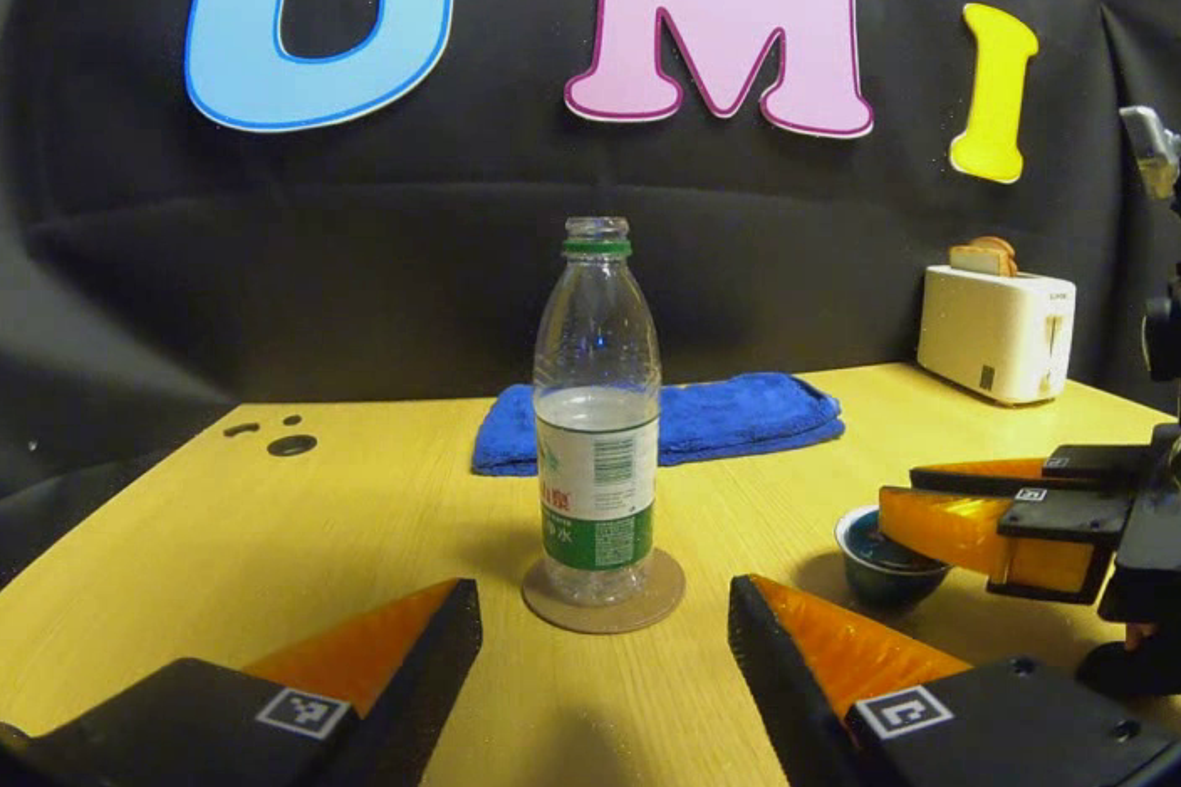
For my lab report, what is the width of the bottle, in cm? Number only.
5.2
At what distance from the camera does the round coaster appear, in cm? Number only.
24.4
